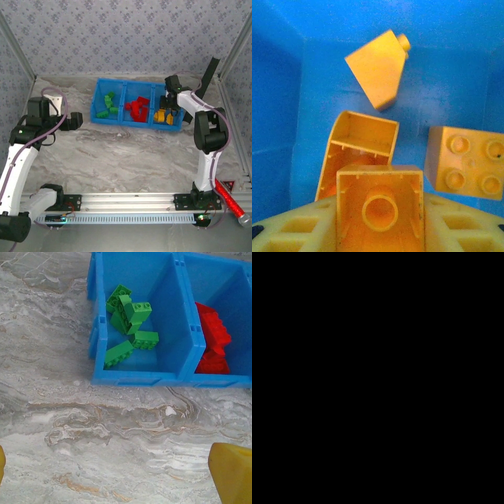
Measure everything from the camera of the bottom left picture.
Input: Which gripper-frame move puts the fingers right at the green legos at column 129, row 322?
[1] 4 cm left, then 1 cm up, then 29 cm forward
[2] 4 cm right, then 1 cm up, then 29 cm forward
Output: [2] 4 cm right, then 1 cm up, then 29 cm forward
